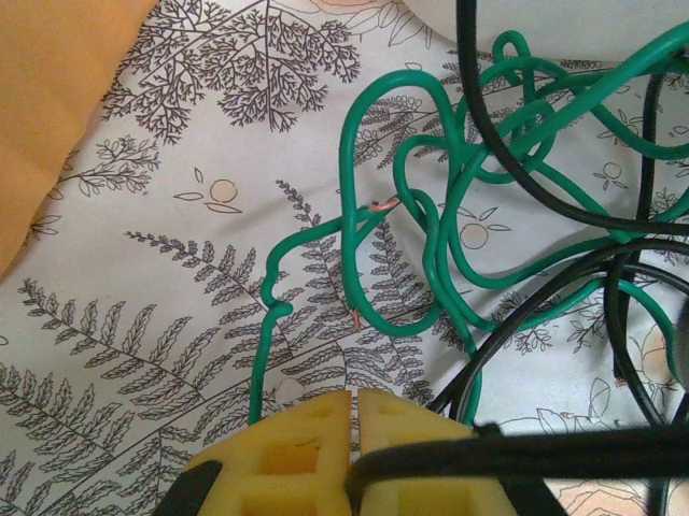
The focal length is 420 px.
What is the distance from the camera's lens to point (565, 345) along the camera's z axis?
11.8 centimetres

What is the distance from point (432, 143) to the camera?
0.405 feet

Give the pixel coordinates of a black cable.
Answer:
[538, 450]

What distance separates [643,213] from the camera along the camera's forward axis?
126 mm

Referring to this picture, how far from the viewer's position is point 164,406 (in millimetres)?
105

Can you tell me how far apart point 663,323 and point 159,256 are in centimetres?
14.2

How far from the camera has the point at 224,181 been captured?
0.392ft

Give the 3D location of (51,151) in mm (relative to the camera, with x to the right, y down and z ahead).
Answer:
(-76, -27, 106)

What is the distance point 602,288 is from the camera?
12.2cm

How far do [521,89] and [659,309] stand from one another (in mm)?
78

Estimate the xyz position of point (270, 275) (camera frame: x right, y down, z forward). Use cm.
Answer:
(-2.1, 0.5, 11.3)

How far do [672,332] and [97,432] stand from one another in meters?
0.157

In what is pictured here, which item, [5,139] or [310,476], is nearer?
[310,476]

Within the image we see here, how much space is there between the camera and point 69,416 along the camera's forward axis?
0.336 ft

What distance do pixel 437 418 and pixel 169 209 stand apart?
88mm

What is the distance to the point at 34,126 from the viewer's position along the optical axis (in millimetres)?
100

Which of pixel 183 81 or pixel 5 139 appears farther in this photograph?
pixel 183 81
